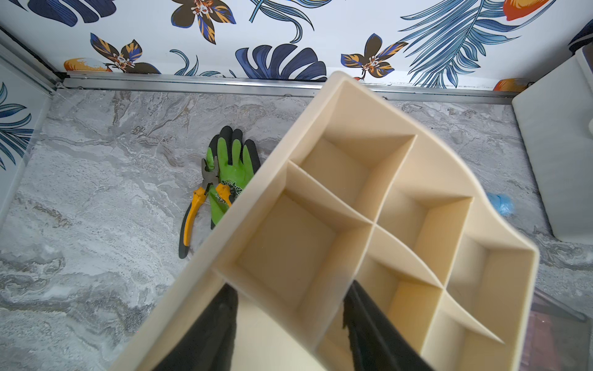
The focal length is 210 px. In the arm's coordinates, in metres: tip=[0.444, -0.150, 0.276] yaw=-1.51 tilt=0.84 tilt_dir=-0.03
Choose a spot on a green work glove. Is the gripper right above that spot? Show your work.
Green work glove: pixel (230, 173)
Where the gripper would land: (275, 269)
Offset right in the picture ≈ -0.084 m
Offset up in the picture ≈ 0.147 m
Picture right, in the arm's axes = (cos(yaw), sin(yaw)) = (cos(-1.51), sin(-1.51)) = (0.061, -0.998)
Picture up, in the arm's axes = (-sin(yaw), cos(yaw)) = (0.998, 0.061)
Move = offset right * picture right + offset up * picture up = -0.084 * (0.061, -0.998) + 0.147 * (0.998, 0.061) = (0.142, 0.093) m
New position = tip + move = (0.444, -0.150) + (0.142, 0.093) = (0.586, -0.057) m
Distance to move = sqrt(0.142^2 + 0.093^2) = 0.170 m
Lined up (within 0.02 m)? 0.170 >= 0.02, so no
